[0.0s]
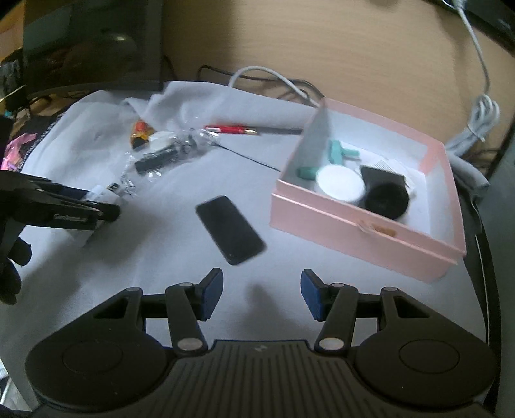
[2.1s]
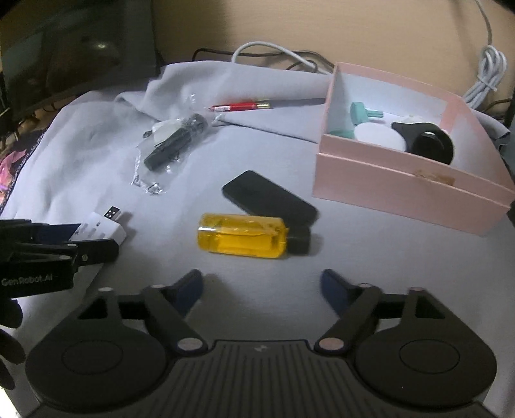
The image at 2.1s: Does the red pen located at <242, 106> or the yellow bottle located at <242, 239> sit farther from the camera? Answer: The red pen
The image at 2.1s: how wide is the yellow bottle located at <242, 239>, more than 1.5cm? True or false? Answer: True
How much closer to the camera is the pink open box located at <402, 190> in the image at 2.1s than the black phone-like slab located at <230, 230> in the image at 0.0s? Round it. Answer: 7cm
